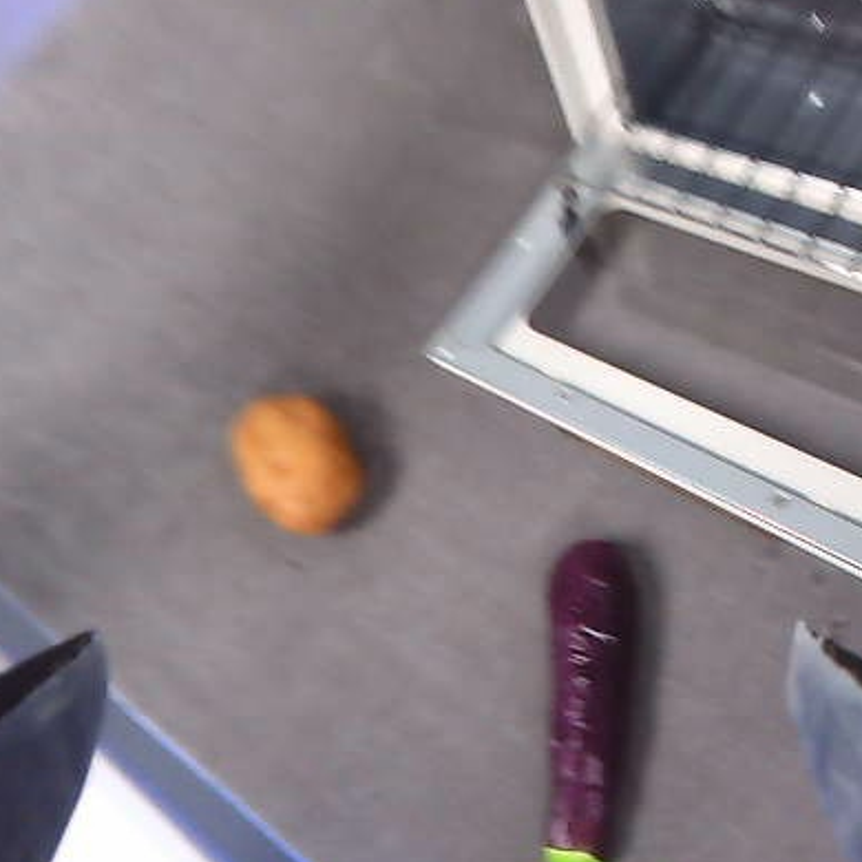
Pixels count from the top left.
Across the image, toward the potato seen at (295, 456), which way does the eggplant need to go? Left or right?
left
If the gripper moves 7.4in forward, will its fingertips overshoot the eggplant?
no
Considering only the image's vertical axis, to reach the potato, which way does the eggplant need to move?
up
